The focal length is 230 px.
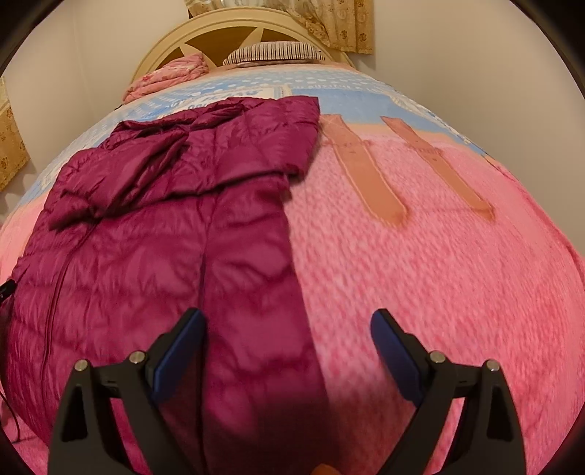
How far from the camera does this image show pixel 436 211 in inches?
6.25

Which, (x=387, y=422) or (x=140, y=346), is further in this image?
(x=140, y=346)

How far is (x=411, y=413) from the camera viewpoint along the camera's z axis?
7.2cm

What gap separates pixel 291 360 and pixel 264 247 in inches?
2.54

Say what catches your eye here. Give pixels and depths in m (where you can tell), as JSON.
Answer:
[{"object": "folded pink quilt", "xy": [172, 71]}, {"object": "striped pillow", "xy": [274, 53]}, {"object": "bedspread", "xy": [218, 95], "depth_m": 0.475}]

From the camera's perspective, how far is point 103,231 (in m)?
0.154

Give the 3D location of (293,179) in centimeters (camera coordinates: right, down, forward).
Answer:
(0.6, -6.0, 18.6)

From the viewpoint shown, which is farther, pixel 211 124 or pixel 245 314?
pixel 211 124

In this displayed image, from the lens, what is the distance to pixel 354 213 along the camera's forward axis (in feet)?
0.515

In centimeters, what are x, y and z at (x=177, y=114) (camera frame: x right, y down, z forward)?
(-18.6, -22.9, 29.7)

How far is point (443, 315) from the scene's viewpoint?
0.103m

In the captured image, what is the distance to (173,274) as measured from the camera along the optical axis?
0.123 meters

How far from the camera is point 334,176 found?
0.621 ft

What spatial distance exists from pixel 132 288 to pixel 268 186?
11.7 centimetres

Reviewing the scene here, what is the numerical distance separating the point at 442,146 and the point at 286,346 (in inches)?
13.71

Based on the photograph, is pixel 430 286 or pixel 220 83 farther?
pixel 220 83

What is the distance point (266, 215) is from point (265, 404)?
0.109 meters

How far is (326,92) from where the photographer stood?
1.397 feet
